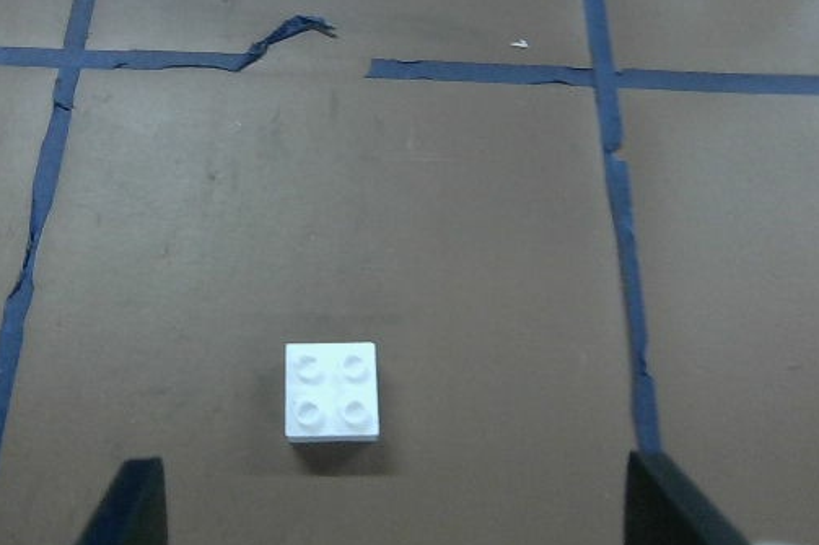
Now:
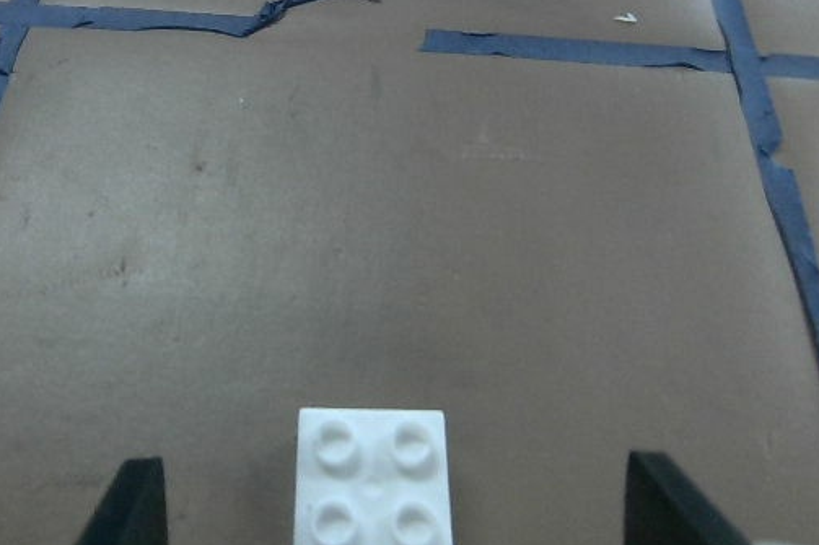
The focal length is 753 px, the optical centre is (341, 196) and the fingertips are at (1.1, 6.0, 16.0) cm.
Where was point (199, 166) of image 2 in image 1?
[212, 176]
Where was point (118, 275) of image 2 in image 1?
[164, 257]
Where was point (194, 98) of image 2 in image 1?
[205, 123]
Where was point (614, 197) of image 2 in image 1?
[500, 187]
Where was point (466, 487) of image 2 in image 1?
[391, 384]
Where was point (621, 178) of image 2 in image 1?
[505, 173]
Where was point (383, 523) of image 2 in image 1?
[337, 410]
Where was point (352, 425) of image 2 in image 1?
[318, 356]
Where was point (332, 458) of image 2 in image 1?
[306, 375]
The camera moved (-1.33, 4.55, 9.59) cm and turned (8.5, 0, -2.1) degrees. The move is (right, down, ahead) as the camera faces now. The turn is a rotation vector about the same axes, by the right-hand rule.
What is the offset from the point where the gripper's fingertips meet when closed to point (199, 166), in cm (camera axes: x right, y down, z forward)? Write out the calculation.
Match in image 1: (212, 176)
Lens distortion: small
With the camera's turn undone = (212, 176) rotated by (-8.5, 0, 2.1) degrees = (210, 283)
Disparity in y = 283 − 166 = 117 px
Pixels from centre = 283 − 196 = 87 px
Depth = (focal length × move down − pixels from centre × move ahead) / disparity = (753 × 4.55 − 87 × 9.59) / 117 = (3426.15 − 834.33) / 117 = 2591.82 / 117 = 22.2 cm
Right of the camera = (x − centre x) × depth / focal length = (199 − 341) × 22.2 / 753 = -4.2 cm
Down from the camera = (y − centre y) × depth / focal length = (166 − 196) × 22.2 / 753 = -0.9 cm
From the fingertips = (right, down, depth) − fingertips = (-4.2, -0.9, 22.2) − (1.1, 6.0, 16.0) = (-5.3, -6.9, 6.2) cm
Would closing now pinch that exact spot? no
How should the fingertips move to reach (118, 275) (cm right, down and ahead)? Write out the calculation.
Match in image 1: (164, 257)
Lens distortion: small
With the camera's turn undone = (164, 257) rotated by (-8.5, 0, 2.1) degrees = (156, 365)
Disparity in y = 365 − 275 = 90 px
Pixels from centre = 365 − 196 = 169 px
Depth = (focal length × move down − pixels from centre × move ahead) / disparity = (753 × 4.55 − 169 × 9.59) / 90 = (3426.15 − 1620.71) / 90 = 1805.44 / 90 = 20.1 cm
Right of the camera = (x − centre x) × depth / focal length = (118 − 341) × 20.1 / 753 = -6.0 cm
Down from the camera = (y − centre y) × depth / focal length = (275 − 196) × 20.1 / 753 = 2.1 cm
From the fingertips = (right, down, depth) − fingertips = (-6.0, 2.1, 20.1) − (1.1, 6.0, 16.0) = (-7.1, -3.9, 4.1) cm
Would closing now pinch that exact spot? no
